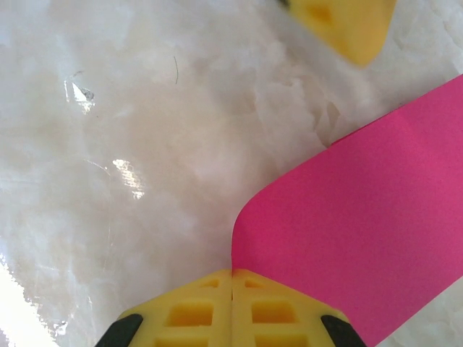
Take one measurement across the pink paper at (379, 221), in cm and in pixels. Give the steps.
Actual size: about 8.3 cm
Edges: (332, 146), (429, 301)
Apparent size = sqrt((429 - 332)^2 + (301 - 146)^2) = 183 px
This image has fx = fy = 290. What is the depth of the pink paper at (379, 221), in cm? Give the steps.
Depth = focal length * actual size / apparent size = 290 * 8.3 / 183 = 13.2 cm
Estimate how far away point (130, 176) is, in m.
0.121
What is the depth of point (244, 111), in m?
0.139
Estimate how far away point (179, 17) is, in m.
0.136
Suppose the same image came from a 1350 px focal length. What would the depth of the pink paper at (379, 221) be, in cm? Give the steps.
Depth = focal length * actual size / apparent size = 1350 * 8.3 / 183 = 61.2 cm
